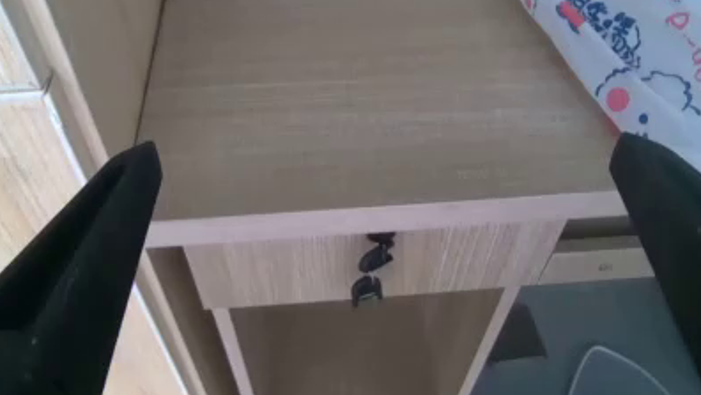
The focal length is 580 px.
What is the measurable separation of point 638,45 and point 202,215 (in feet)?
1.06

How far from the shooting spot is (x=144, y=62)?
1.489 ft

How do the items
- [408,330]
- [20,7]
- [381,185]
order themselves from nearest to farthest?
[20,7], [381,185], [408,330]

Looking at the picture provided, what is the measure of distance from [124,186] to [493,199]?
324mm

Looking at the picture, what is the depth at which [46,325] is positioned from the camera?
8.0 centimetres

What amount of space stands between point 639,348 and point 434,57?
0.87 m

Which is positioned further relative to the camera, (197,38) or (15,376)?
(197,38)

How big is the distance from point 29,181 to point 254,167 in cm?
14.5

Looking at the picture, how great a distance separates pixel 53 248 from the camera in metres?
0.09

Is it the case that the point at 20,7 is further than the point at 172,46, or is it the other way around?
the point at 172,46

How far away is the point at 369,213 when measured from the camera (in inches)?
15.58

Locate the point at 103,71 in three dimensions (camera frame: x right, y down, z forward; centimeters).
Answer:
(-15.6, -7.9, 35.4)

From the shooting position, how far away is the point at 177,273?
1.628 ft

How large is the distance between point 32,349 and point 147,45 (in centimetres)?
43.9

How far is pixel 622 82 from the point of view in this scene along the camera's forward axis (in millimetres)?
419

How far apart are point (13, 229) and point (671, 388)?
111.0 cm

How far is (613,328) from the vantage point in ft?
3.69

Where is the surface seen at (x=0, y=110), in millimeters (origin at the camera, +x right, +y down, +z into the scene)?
(-185, -46, 294)

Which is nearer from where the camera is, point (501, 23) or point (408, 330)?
point (501, 23)

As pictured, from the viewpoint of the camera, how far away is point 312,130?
43.6cm

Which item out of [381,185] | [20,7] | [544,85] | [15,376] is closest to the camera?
[15,376]

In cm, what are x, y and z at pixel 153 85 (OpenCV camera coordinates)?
(-16.2, -9.1, 46.2)

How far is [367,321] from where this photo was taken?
3.168ft
